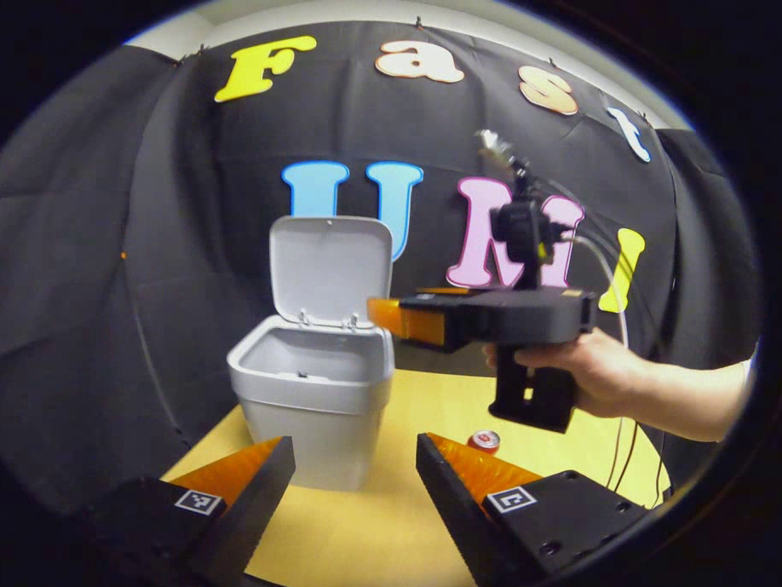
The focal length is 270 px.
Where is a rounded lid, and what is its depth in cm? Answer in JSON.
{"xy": [330, 252], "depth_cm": 41.4}
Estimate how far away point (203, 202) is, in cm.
60.6
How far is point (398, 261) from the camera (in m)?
0.643
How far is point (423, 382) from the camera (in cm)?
76.5
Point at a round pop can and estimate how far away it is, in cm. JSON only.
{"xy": [485, 440], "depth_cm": 40.6}
